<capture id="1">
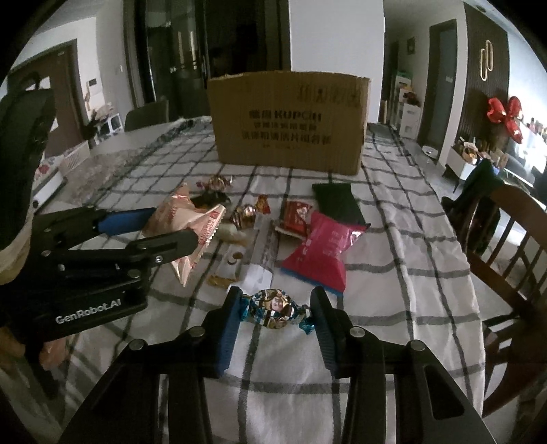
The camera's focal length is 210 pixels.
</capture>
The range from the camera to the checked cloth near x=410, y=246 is 0.191 metres.
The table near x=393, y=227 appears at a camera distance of 0.203 metres.
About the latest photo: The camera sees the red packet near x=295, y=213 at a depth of 0.210 metres.
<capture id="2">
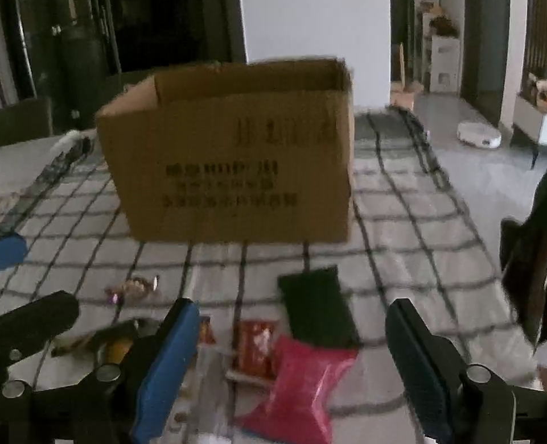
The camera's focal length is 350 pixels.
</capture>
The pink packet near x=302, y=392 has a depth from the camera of 0.191 metres.
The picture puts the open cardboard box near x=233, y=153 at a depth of 0.284 metres.
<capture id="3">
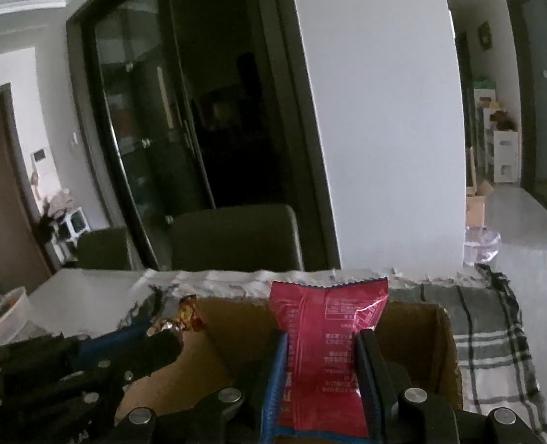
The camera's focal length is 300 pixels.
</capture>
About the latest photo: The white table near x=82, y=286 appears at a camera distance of 0.802 metres.
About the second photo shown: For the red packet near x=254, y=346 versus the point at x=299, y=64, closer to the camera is the red packet near x=254, y=346.
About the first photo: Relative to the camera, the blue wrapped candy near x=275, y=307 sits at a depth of 0.104 metres.
